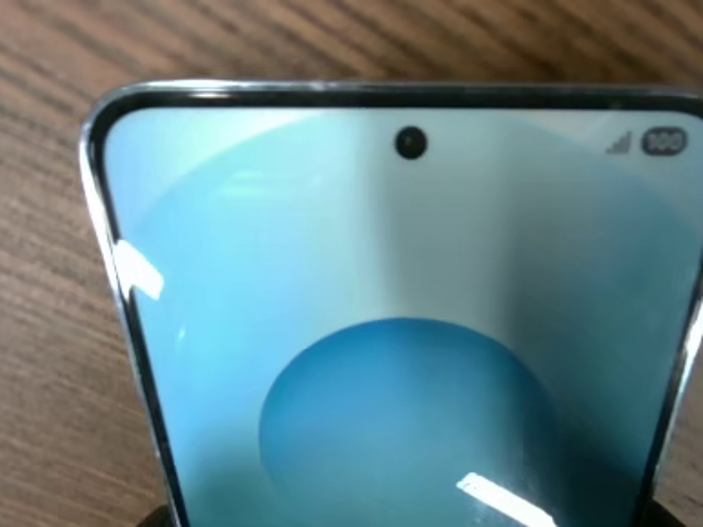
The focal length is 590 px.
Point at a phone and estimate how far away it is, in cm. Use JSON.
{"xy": [413, 257], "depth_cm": 6.4}
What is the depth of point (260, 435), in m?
0.07
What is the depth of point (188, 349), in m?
0.07
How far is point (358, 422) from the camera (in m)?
0.07
